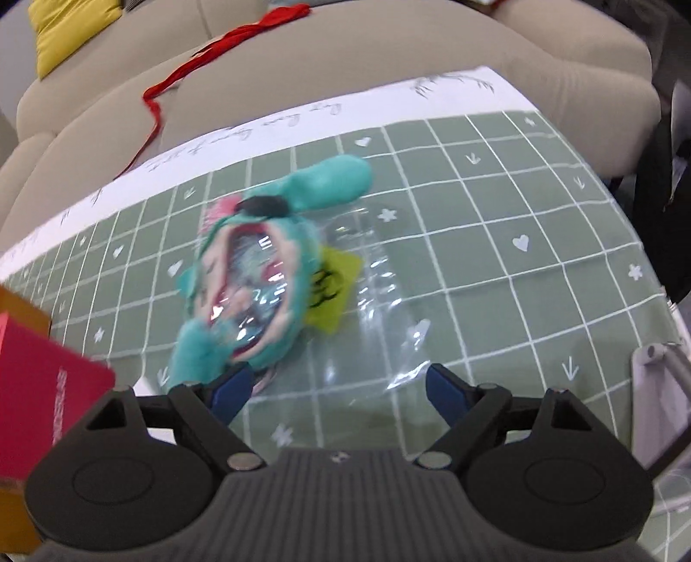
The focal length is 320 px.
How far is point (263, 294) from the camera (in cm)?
17.3
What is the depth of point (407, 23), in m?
0.44
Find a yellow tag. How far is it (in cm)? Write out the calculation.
Position in the image: (334, 281)
Endpoints: (317, 329), (345, 251)
Apparent span = √((345 − 317)² + (329 − 251)²) = 83 px
Real span ≈ 4.5 cm
Distance = focal length × real span / apparent span = 320 × 4.5 / 83 = 17.3 cm
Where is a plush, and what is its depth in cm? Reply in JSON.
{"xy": [255, 276], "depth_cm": 17.9}
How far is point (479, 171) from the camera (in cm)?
24.7
